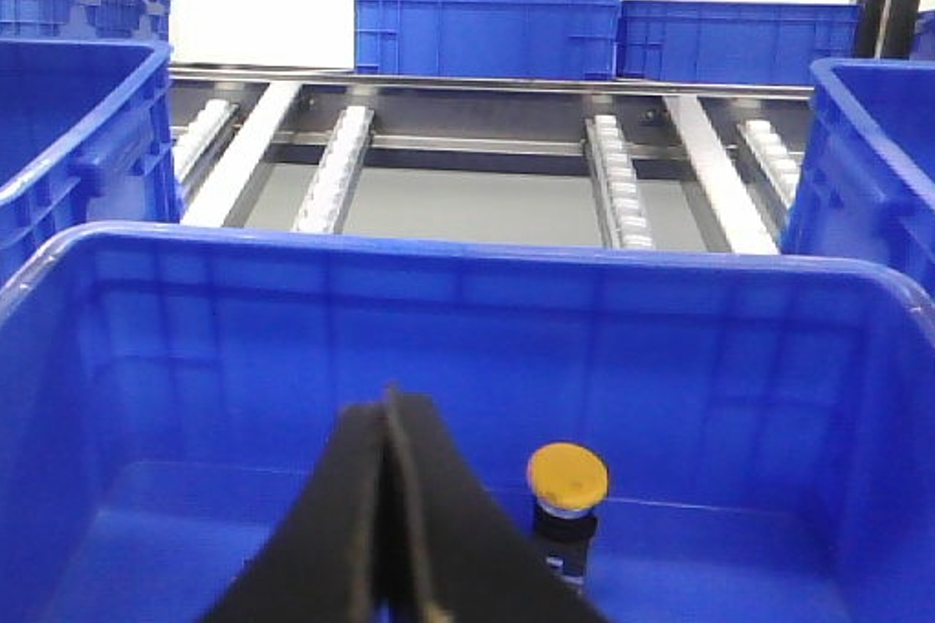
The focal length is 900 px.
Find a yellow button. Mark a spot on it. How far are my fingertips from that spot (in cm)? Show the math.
Where the fingertips would meet: pixel (391, 468), depth ≈ 11.7 cm
Yellow button: pixel (567, 475), depth ≈ 43.3 cm
Ahead = object depth − fingertip depth = 43.3 − 11.7 = 31.6 cm
Right of the fingertips ≈ 9.2 cm
Down from the fingertips ≈ 9.0 cm
Distance = √(ahead² + right² + down²) = √(31.6² + 9.2² + 9.0²) = 34.1 cm
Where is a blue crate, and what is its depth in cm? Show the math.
Location: (433, 30)
Opposite edges: (357, 27), (615, 33)
Size in the image = √((615 − 357)² + (33 − 27)²) = 258 px
Actual size ≈ 41.3 cm
Distance = focal length × actual size ÷ size in the image = 900 × 41.3 ÷ 258 = 144.1 cm
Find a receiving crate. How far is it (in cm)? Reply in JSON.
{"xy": [30, 136], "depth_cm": 82.5}
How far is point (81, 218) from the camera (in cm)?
61.1
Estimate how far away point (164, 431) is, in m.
0.539
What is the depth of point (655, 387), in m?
0.480
